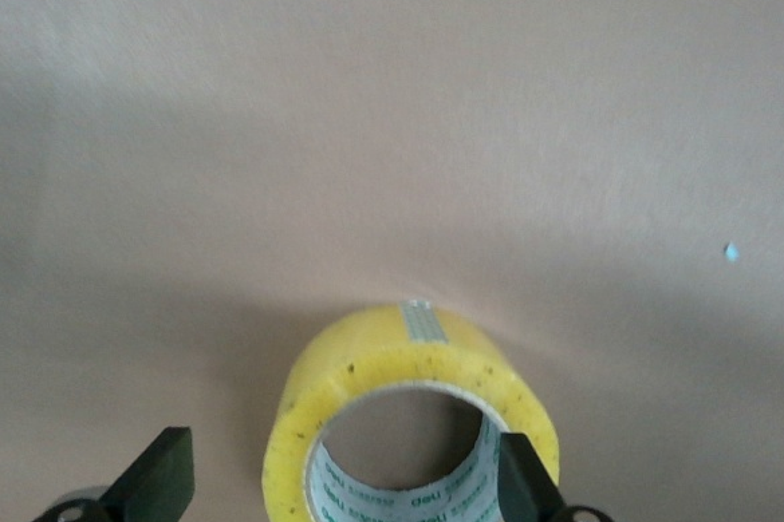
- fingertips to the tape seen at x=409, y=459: 7.9 centimeters
